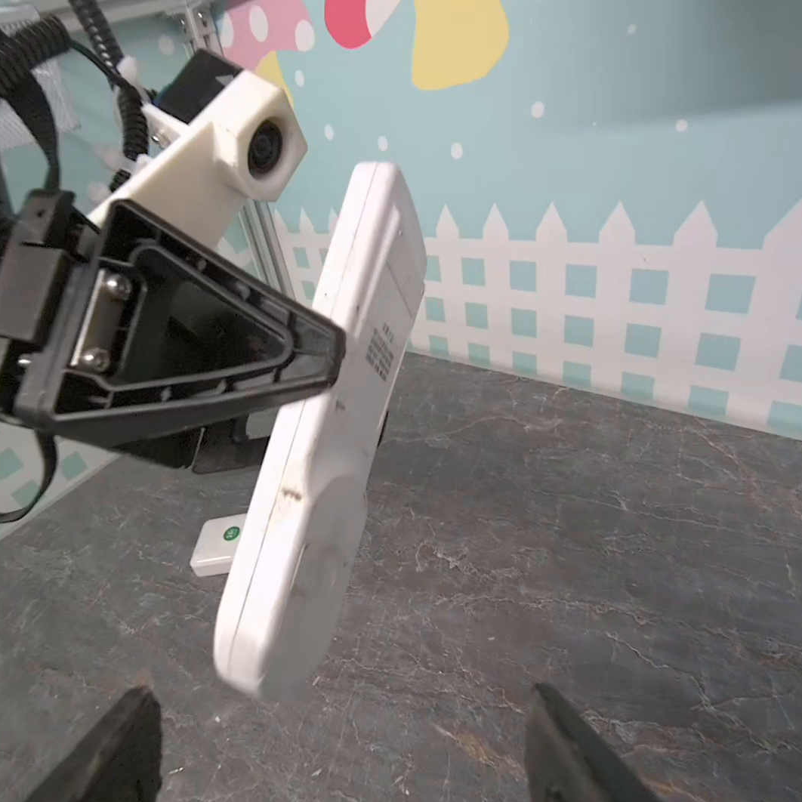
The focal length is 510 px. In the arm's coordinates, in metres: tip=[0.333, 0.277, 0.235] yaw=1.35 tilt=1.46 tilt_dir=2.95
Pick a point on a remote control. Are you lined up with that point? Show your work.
Remote control: pixel (319, 439)
Spot straight below the gripper: below the image
Error right in the image ≈ -0.001 m
Error up in the image ≈ 0.062 m
Image right, in the arm's axes = (cos(yaw), sin(yaw)) = (cos(1.35), sin(1.35)) = (0.219, 0.976)
Image up, in the arm's axes = (-sin(yaw), cos(yaw)) = (-0.976, 0.219)
Move = error right · image right + error up · image up = -0.001 · (0.219, 0.976) + 0.062 · (-0.976, 0.219) = (-0.061, 0.013) m
New position = tip + move = (0.333, 0.277) + (-0.061, 0.013) = (0.272, 0.290) m
Length of the move = √((-0.061)² + 0.013²) = 0.062 m
Lined up (within 0.02 m)? 0.062 ≥ 0.02, so no
